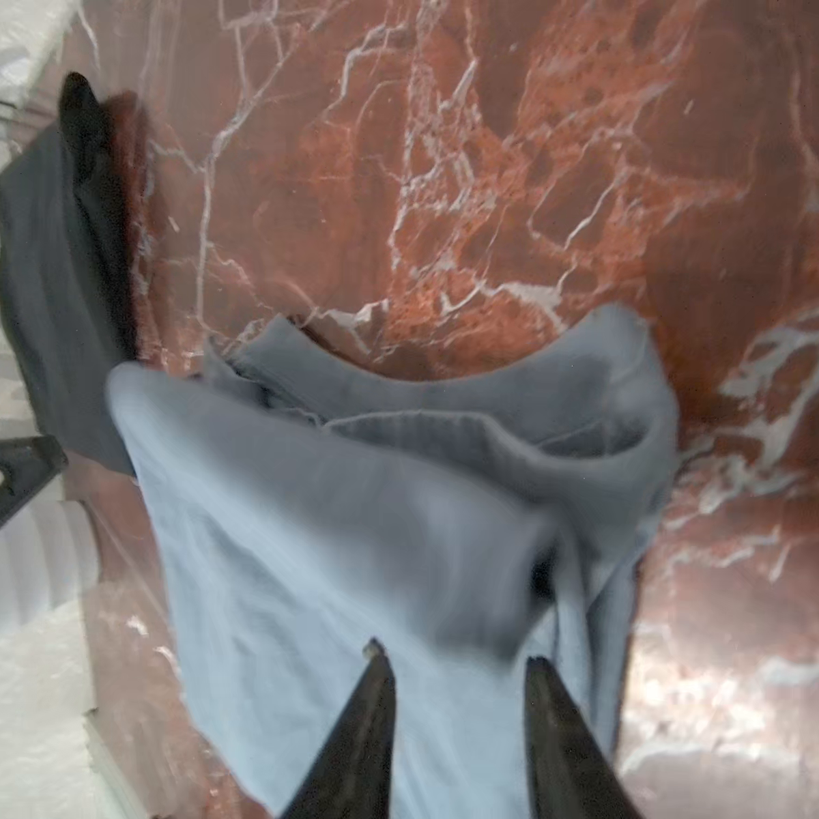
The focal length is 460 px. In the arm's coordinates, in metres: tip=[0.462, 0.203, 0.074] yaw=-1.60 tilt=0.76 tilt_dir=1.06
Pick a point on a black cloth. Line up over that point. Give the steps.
Black cloth: at (59, 200)
Where the gripper would land: (577, 564)
Error right in the image ≈ -0.371 m
Error up in the image ≈ 0.154 m
Image right, in the arm's axes = (cos(yaw), sin(yaw)) = (cos(-1.60), sin(-1.60)) = (-0.029, -1.000)
Image up, in the arm's axes = (-sin(yaw), cos(yaw)) = (1.000, -0.029)
Move = error right · image right + error up · image up = -0.371 · (-0.029, -1.000) + 0.154 · (1.000, -0.029) = (0.165, 0.367) m
Target = tip + move = (0.462, 0.203) + (0.165, 0.367) = (0.627, 0.570) m
Length of the move = √(0.165² + 0.367²) = 0.402 m
Lined up before moving (within 0.02 m)? 0.402 ≥ 0.02, so no
